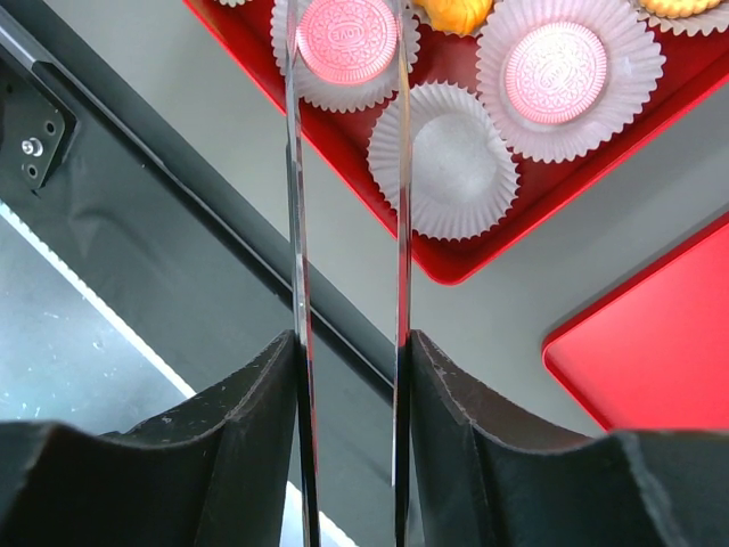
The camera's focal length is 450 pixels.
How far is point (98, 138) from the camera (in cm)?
31.0
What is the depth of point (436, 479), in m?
0.09
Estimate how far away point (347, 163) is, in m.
0.22
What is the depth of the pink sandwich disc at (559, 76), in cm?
21.1
